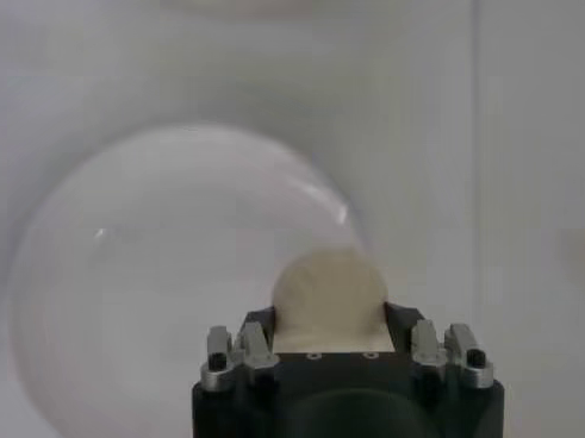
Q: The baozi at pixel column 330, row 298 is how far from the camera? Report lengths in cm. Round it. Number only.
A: 23
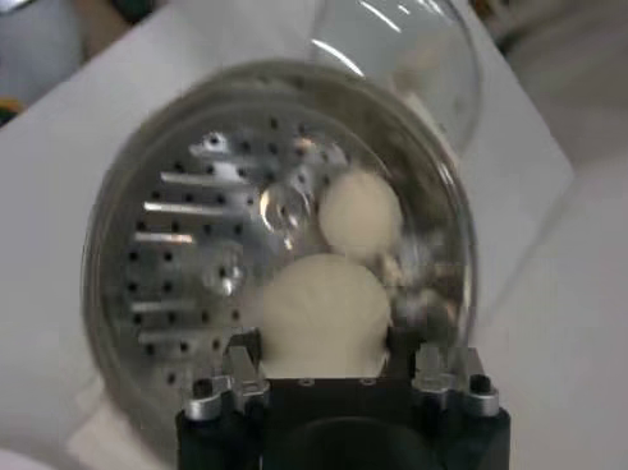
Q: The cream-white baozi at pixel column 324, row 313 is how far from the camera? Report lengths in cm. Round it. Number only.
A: 23
